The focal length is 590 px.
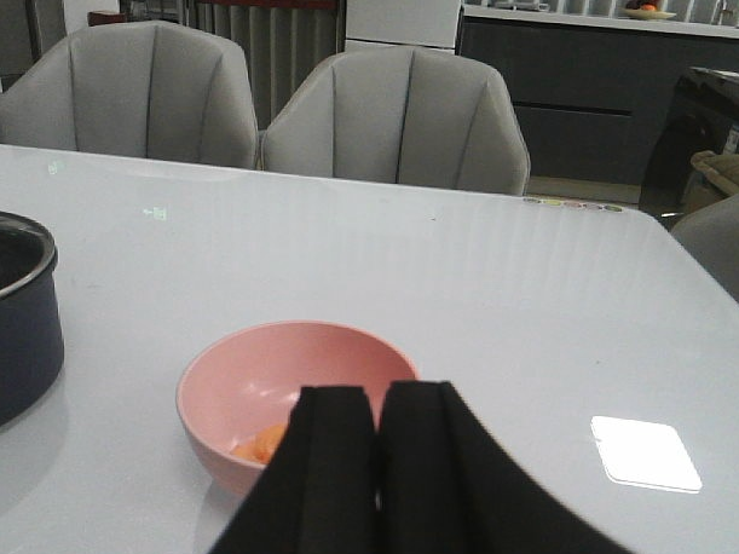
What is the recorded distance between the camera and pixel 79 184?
77.6 cm

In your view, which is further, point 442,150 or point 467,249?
point 442,150

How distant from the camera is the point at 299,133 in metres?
1.060

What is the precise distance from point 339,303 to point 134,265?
208 mm

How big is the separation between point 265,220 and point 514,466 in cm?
64.5

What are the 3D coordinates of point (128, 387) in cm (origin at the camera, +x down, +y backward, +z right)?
(7.7, -41.8, -16.8)

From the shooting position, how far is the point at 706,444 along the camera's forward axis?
411 millimetres

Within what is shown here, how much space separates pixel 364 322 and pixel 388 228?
223mm

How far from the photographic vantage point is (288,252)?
24.93 inches

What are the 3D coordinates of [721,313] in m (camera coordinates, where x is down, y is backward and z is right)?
(0.036, -0.584, 0.344)

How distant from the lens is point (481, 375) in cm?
46.0

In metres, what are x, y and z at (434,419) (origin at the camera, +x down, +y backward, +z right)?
(0.025, -0.107, 0.012)

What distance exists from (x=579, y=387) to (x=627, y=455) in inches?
2.76

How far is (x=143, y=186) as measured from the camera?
782 millimetres

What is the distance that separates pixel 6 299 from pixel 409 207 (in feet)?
1.697

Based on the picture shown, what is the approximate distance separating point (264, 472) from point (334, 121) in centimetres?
105.9

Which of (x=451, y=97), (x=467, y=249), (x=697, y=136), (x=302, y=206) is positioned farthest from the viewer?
(x=697, y=136)

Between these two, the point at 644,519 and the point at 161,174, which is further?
the point at 161,174

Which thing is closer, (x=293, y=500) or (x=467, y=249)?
(x=293, y=500)

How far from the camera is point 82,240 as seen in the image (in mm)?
627

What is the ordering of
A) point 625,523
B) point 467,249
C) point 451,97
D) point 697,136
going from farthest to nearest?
point 697,136 > point 451,97 > point 467,249 > point 625,523

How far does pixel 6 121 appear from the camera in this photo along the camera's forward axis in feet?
3.400

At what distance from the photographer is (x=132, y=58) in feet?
3.688
